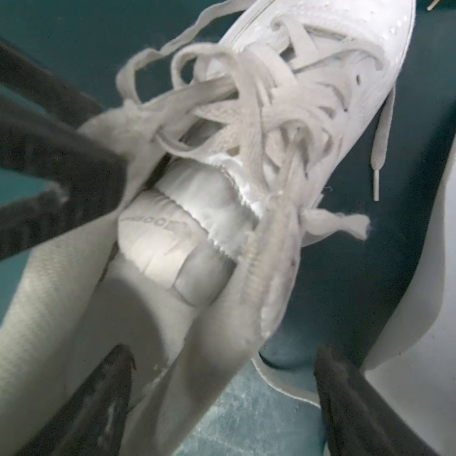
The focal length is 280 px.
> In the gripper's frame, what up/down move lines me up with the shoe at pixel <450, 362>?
Down: 51 mm
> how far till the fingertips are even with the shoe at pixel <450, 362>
38 mm
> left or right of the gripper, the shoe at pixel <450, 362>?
Right
